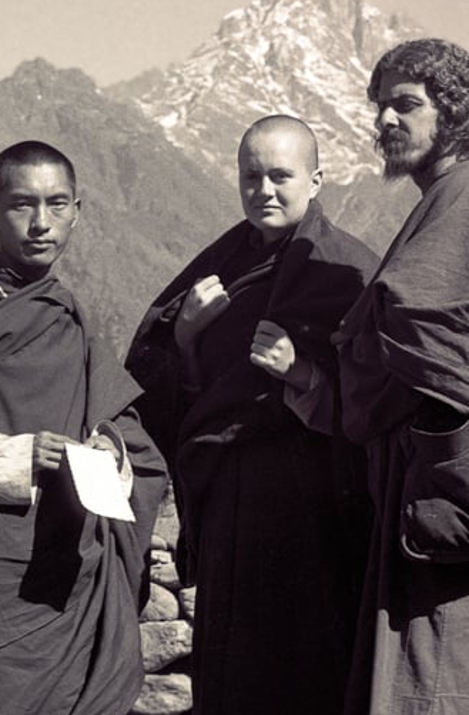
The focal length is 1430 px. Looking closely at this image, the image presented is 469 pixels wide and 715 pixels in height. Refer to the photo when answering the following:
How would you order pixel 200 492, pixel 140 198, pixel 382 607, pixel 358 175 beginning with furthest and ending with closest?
pixel 140 198
pixel 358 175
pixel 200 492
pixel 382 607

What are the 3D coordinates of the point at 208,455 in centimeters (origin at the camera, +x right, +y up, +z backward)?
(-8, -29, -423)

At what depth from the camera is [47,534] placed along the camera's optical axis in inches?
149

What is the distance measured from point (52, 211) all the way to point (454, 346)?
1183 mm

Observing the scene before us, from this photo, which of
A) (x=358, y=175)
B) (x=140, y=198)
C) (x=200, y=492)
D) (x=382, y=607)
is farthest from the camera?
(x=140, y=198)

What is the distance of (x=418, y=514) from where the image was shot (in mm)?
3436

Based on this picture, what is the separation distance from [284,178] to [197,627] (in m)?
1.37

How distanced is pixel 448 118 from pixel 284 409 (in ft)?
3.12

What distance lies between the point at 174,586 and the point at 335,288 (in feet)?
12.6

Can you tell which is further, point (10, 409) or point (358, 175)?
point (358, 175)

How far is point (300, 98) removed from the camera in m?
15.3

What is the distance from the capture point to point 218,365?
4.27 metres

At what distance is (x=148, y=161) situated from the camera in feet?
52.3

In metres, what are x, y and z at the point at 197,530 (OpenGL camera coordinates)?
(-0.11, -0.53, -4.38)

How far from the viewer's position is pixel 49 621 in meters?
3.75

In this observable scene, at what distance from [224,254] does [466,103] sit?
1009 millimetres

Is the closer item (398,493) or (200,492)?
(398,493)

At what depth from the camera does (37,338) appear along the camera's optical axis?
385 centimetres

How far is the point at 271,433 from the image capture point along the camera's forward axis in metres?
4.16

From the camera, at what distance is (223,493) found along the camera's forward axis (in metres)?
4.23

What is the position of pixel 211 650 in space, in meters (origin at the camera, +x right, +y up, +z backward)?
(-0.07, -0.86, -4.20)

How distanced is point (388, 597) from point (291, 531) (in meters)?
0.59

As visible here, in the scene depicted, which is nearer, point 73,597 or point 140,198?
point 73,597
